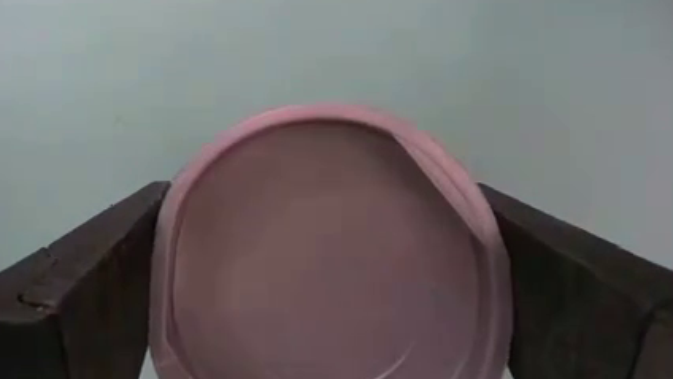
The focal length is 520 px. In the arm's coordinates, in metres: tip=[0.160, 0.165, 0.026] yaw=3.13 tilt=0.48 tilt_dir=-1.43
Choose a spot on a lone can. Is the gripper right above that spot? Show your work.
Lone can: at (327, 254)
Going straight down, the gripper lands at: (317, 205)
Error right in the picture ≈ 0.002 m
Error up in the picture ≈ -0.008 m
Picture right, in the arm's axes = (cos(yaw), sin(yaw)) = (cos(3.13), sin(3.13)) = (-1.000, 0.012)
Picture up, in the arm's axes = (-sin(yaw), cos(yaw)) = (-0.012, -1.000)
Move = error right * picture right + error up * picture up = 0.002 * (-1.000, 0.012) + (-0.008) * (-0.012, -1.000) = (-0.002, 0.008) m
Target = tip + move = (0.160, 0.165) + (-0.002, 0.008) = (0.158, 0.173) m
Distance to move = sqrt((-0.002)^2 + 0.008^2) = 0.008 m
Lined up (within 0.02 m)? 0.008 < 0.02, so yes
